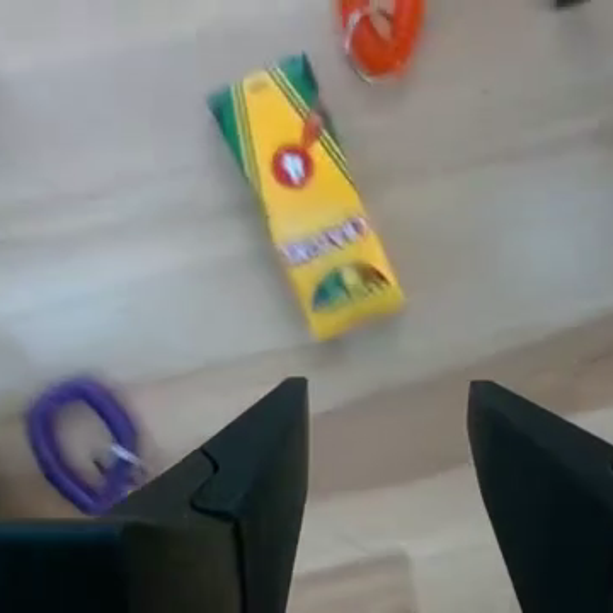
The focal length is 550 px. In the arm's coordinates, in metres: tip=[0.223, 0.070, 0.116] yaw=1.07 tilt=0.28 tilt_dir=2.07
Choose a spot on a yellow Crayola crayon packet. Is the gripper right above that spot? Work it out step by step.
Yellow Crayola crayon packet: at (273, 120)
Spot straight below the gripper: (322, 332)
Offset right in the picture: about -0.017 m
Offset up in the picture: about 0.076 m
Picture right, in the arm's axes = (cos(yaw), sin(yaw)) = (cos(1.07), sin(1.07)) = (0.480, 0.877)
Picture up, in the arm's axes = (-sin(yaw), cos(yaw)) = (-0.877, 0.480)
Move = offset right * picture right + offset up * picture up = -0.017 * (0.480, 0.877) + 0.076 * (-0.877, 0.480) = (-0.075, 0.022) m
Goal = tip + move = (0.223, 0.070) + (-0.075, 0.022) = (0.148, 0.092) m
Distance to move = sqrt((-0.075)^2 + 0.022^2) = 0.078 m
Lined up (within 0.02 m)? 0.078 >= 0.02, so no
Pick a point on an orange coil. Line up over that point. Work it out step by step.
Orange coil: at (378, 53)
Spot straight below the gripper: (322, 332)
Offset right in the picture: about 0.021 m
Offset up in the picture: about 0.101 m
Picture right, in the arm's axes = (cos(yaw), sin(yaw)) = (cos(1.07), sin(1.07)) = (0.480, 0.877)
Picture up, in the arm's axes = (-sin(yaw), cos(yaw)) = (-0.877, 0.480)
Move = offset right * picture right + offset up * picture up = 0.021 * (0.480, 0.877) + 0.101 * (-0.877, 0.480) = (-0.078, 0.067) m
Goal = tip + move = (0.223, 0.070) + (-0.078, 0.067) = (0.145, 0.137) m
Distance to move = sqrt((-0.078)^2 + 0.067^2) = 0.103 m
Lined up before moving (within 0.02 m)? 0.103 >= 0.02, so no
